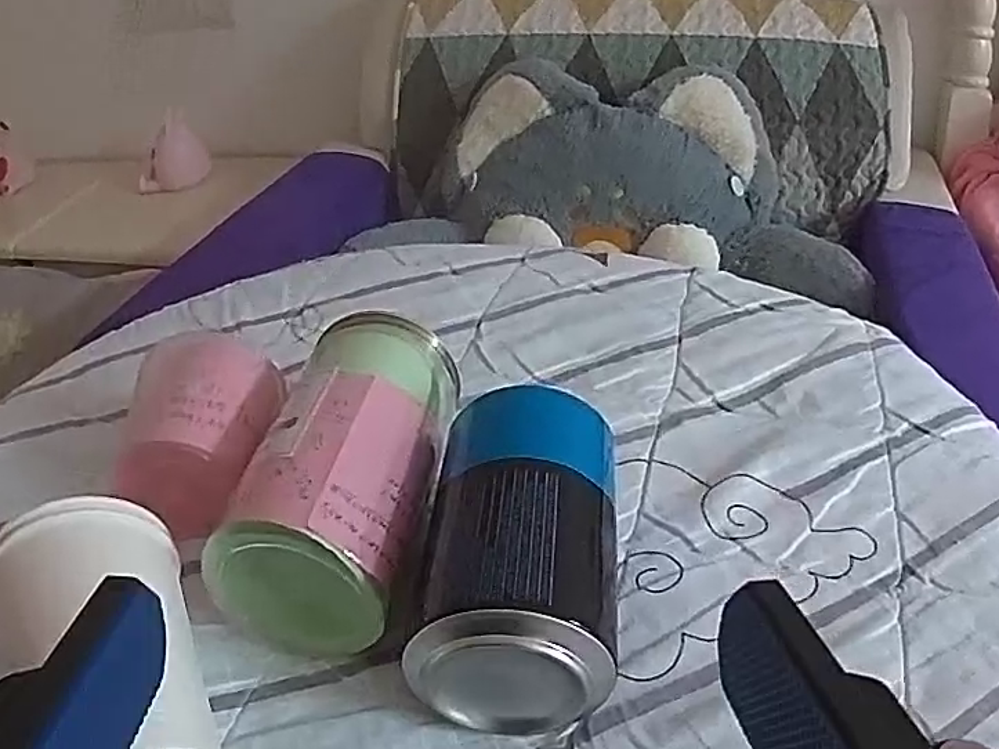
nearest pick (the white paper cup @ column 50, row 560, the pink cup @ column 203, row 404): The white paper cup
object width the blue can: 5.9 centimetres
farther of the grey plush @ column 572, row 160 and the blue can: The grey plush
